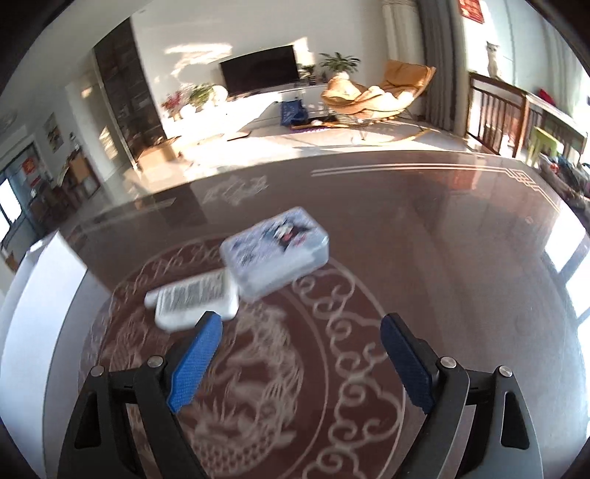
**Distance from camera: which is greater, point 467,196 or point 160,387? Answer in a sentence.**
From the camera's viewpoint, the farther of point 467,196 and point 160,387 is point 467,196.

**Distance from camera: which is greater, point 298,441 or point 108,197? Answer in a sentence.**
From the camera's viewpoint, the farther of point 298,441 and point 108,197 is point 108,197.

**Distance from camera: which is greater, point 169,163 or point 264,243? Answer in a sentence.**
From the camera's viewpoint, the farther of point 169,163 and point 264,243 is point 169,163.

**the depth at point 140,135? Measure in millimeters. Answer in a sentence.**
Point 140,135 lies at roughly 2404mm from the camera.

